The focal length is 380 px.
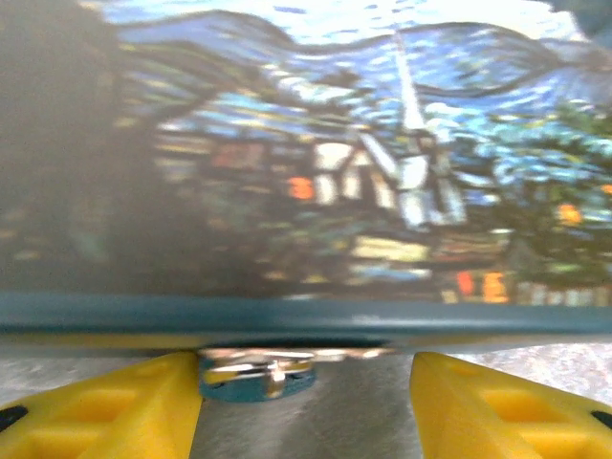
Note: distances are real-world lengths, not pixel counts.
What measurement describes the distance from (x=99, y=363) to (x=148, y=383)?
31mm

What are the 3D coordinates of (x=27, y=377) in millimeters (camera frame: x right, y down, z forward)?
(-66, 35, 89)

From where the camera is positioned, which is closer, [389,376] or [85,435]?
[85,435]

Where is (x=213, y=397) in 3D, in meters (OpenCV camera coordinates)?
(-0.020, 0.039, 0.087)

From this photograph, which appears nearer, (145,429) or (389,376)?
(145,429)

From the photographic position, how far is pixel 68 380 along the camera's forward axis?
0.091m

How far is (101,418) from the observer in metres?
0.071

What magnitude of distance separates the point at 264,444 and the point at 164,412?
0.115 feet

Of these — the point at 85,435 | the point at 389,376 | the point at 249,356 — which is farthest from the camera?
the point at 389,376

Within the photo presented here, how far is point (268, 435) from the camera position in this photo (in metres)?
0.096

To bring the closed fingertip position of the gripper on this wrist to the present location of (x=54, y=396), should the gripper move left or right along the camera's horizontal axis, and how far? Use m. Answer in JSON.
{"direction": "left", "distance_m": 0.046}

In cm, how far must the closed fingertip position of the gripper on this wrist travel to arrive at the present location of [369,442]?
3.0

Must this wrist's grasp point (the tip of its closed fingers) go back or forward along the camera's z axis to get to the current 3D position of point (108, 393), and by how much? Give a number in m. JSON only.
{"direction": "back", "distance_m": 0.022}

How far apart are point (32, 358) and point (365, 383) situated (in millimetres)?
86

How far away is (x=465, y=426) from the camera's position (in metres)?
0.065

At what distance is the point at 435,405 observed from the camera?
7.9 centimetres

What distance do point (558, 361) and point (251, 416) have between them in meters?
0.103

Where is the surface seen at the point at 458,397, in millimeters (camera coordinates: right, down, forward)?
(29, 31, 68)

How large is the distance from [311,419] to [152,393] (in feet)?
0.157

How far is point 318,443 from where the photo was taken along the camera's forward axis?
0.098 m

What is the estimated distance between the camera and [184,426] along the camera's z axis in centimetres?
8.2

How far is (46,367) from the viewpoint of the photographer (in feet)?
0.299

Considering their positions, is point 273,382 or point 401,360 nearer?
point 273,382

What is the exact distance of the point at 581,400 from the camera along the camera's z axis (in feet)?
0.219

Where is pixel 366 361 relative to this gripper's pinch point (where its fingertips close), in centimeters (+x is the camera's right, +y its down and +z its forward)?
(1.8, 0.4, 1.6)

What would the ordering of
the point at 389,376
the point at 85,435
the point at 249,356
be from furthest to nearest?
1. the point at 389,376
2. the point at 249,356
3. the point at 85,435
